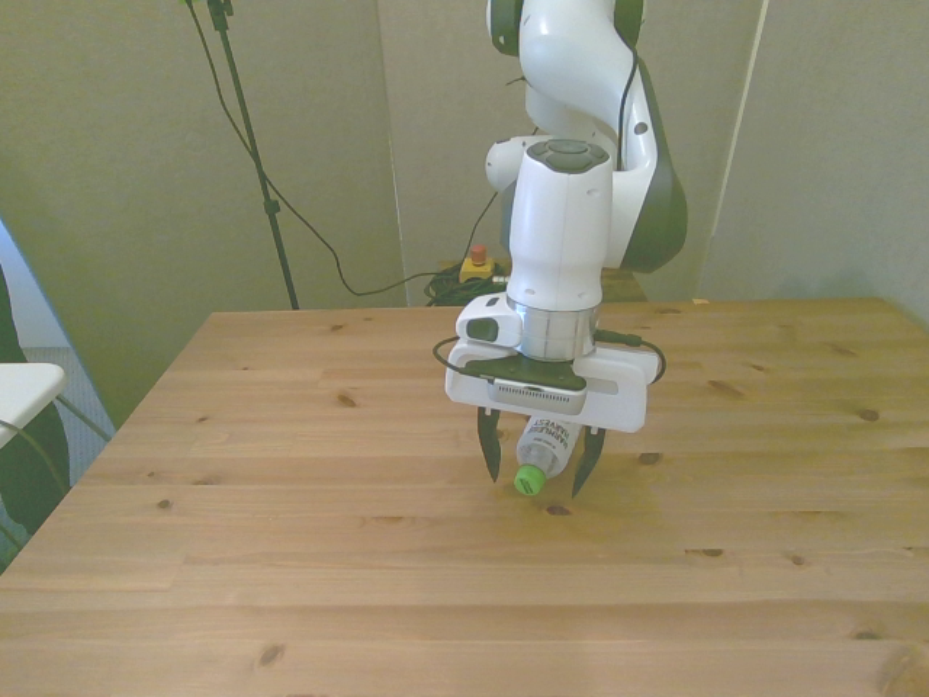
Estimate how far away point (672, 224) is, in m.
0.525
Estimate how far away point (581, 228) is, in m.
0.455
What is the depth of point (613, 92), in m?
0.605
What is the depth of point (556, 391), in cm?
54.4
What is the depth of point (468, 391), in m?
0.574
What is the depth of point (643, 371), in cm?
51.1
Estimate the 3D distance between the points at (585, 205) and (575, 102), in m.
0.261
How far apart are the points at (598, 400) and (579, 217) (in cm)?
17.7
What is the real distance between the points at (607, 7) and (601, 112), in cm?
11.3
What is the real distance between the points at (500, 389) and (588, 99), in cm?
34.3
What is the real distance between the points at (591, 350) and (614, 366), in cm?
2.6
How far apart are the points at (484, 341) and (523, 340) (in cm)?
4.1
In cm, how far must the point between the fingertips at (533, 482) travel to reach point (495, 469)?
4.5
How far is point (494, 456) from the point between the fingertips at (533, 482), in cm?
5.4
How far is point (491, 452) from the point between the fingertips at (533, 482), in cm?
6.0
